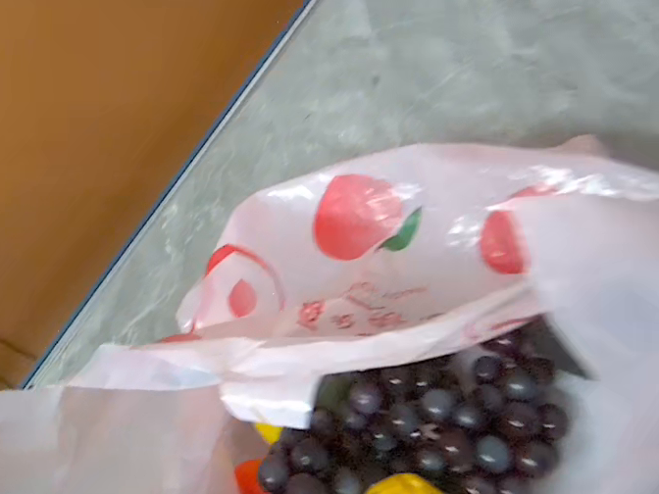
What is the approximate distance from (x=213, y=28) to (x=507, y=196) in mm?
388

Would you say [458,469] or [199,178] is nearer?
[458,469]

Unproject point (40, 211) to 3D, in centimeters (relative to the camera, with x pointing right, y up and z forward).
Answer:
(-28.0, 3.3, 59.8)

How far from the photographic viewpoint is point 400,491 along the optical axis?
35.7 cm

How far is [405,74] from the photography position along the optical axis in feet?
1.871

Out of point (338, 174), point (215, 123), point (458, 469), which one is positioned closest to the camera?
point (458, 469)

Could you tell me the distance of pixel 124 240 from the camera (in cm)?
68.2

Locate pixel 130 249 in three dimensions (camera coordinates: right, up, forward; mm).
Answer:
(-196, -2, 621)

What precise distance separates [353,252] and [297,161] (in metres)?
0.176

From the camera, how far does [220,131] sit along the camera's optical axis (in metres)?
0.644

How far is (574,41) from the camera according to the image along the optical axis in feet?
1.693

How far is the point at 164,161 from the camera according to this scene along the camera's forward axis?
0.678 metres

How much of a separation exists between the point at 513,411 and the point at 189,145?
442 mm

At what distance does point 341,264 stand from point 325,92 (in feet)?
0.752

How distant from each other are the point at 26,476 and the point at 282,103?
1.373 ft

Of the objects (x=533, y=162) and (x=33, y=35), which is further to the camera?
(x=33, y=35)

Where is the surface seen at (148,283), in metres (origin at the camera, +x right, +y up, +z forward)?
(-0.170, -0.031, 0.591)

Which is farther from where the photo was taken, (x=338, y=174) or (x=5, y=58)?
(x=5, y=58)

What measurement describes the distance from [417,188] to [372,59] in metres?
0.216

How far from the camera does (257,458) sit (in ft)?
1.325

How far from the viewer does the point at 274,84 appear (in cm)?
63.7

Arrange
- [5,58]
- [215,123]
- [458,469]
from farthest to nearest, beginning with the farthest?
[215,123]
[5,58]
[458,469]

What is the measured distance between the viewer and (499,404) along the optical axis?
382 mm
